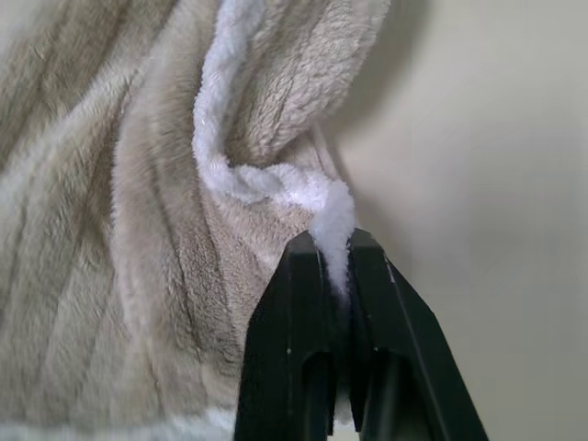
Give me the depth of the white edging at (333, 221). Measure in m. Answer in JSON. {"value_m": 0.084}
Tell which is farther away: point (308, 276) or point (46, 241). Answer in JSON. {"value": "point (46, 241)"}
Next, the distance between point (76, 403) and the white edging at (333, 221). Measure in m. Answer in JSON. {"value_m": 0.083}
From the camera's point of view, is point (294, 71) more than 0.2 meters away? Answer in JSON. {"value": false}
Are the camera and point (146, 62) separated by more than 0.13 meters? Answer in JSON. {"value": false}
Tell me how far into the scene point (151, 238) sits, measured from the camera. Measure in m. Answer in JSON. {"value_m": 0.093}
